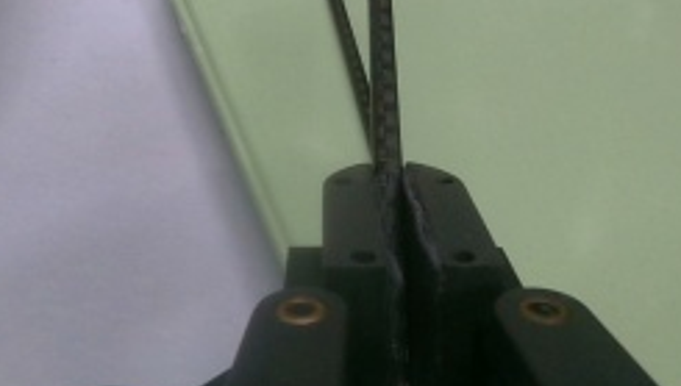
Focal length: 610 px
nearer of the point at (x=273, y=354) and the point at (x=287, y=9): The point at (x=273, y=354).
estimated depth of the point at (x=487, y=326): 7.5 cm.
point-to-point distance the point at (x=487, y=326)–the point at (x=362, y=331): 1.6 cm.
